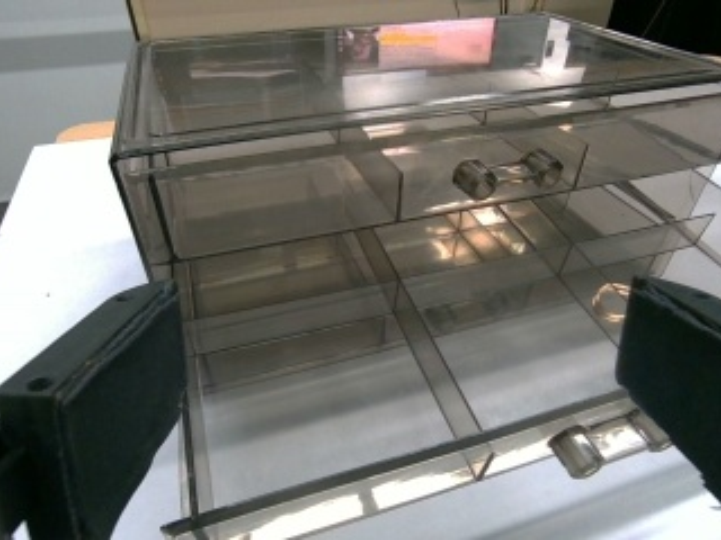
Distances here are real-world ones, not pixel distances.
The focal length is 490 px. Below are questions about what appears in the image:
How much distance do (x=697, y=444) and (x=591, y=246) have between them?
0.153 metres

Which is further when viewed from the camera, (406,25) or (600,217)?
(406,25)

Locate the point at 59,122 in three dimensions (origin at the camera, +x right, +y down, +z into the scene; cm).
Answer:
(-75.3, -36.9, 119.7)

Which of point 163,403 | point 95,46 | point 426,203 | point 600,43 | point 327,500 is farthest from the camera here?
point 95,46

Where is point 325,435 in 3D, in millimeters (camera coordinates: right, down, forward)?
(-13, 62, 183)

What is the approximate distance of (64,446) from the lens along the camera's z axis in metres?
0.056

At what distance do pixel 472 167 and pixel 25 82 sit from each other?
1330mm

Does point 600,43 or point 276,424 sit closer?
point 276,424

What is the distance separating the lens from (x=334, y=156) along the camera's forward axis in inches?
5.79

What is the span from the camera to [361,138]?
14.7 centimetres

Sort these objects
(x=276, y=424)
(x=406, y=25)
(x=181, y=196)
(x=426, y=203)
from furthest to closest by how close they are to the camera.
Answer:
(x=406, y=25)
(x=276, y=424)
(x=426, y=203)
(x=181, y=196)

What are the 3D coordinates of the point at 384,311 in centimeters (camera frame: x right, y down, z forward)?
(0.9, 1.7, 19.8)

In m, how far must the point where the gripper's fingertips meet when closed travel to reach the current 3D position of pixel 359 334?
0.091

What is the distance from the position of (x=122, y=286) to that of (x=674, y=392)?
9.51 inches

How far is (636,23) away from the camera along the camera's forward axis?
54.30 inches

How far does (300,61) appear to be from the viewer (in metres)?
0.216

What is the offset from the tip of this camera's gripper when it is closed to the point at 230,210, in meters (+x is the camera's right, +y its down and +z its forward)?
(-0.045, -0.025, 0.031)

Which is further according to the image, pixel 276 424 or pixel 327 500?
pixel 276 424

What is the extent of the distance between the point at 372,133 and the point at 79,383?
0.112 metres

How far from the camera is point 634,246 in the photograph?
22.6 cm

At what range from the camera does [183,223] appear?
141 mm

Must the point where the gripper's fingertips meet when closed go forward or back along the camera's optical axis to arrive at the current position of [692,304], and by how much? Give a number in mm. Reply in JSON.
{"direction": "back", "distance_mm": 35}

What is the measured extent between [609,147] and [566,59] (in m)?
0.068

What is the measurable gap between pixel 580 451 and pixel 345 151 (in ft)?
0.346

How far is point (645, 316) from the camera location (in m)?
0.086

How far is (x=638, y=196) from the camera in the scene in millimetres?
203

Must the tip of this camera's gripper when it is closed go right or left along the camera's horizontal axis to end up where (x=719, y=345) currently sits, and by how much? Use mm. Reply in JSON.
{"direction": "right", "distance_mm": 45}
